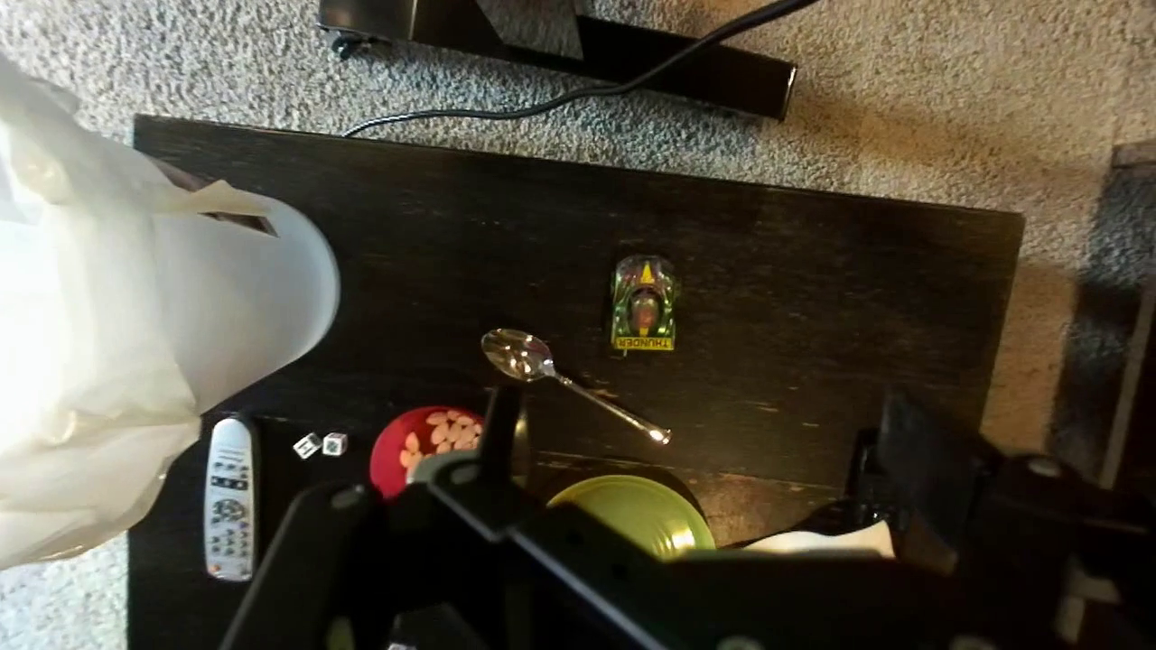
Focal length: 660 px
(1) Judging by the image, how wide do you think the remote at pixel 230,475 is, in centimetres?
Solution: About 4.9 cm.
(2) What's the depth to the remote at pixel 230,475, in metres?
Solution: About 0.624 m.
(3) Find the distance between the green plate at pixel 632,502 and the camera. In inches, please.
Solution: About 24.7 in.
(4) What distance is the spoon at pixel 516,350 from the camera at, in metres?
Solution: About 0.597 m.
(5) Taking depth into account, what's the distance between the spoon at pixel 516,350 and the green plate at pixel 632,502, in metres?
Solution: About 0.183 m.
